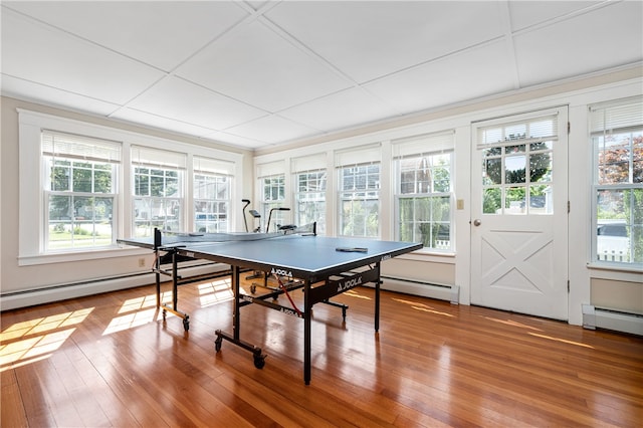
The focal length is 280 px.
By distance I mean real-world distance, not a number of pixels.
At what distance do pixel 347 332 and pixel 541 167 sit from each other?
285cm

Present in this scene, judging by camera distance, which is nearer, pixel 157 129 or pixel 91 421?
pixel 91 421

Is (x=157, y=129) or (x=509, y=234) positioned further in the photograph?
(x=157, y=129)

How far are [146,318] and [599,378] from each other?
4.05 m

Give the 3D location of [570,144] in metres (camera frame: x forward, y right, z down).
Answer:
(2.98, 2.65, -0.75)

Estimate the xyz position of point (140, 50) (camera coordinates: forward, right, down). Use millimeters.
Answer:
(2434, -1579, -1422)

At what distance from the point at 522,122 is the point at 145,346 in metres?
4.58

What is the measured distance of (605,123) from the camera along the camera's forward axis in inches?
112

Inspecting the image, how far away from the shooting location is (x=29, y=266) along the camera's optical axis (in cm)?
346

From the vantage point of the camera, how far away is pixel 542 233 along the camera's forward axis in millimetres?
3162

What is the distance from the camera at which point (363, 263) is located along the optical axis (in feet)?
6.31

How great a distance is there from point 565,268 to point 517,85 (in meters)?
2.07

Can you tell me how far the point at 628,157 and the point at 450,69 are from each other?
77.8 inches

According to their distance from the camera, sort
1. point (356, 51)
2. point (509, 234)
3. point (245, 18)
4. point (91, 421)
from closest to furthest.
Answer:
point (91, 421) < point (245, 18) < point (356, 51) < point (509, 234)

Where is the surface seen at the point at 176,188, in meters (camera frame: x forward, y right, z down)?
(4.98, -2.59, -0.46)

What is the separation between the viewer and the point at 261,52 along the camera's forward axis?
248cm

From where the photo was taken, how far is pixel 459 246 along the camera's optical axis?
365 centimetres

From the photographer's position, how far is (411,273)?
404cm

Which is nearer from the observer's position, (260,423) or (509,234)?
(260,423)

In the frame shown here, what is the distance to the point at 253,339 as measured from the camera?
2.62 meters

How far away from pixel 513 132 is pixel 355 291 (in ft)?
9.69

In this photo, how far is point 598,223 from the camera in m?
2.91

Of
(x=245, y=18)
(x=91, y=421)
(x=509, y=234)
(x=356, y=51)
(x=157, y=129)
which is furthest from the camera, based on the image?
(x=157, y=129)
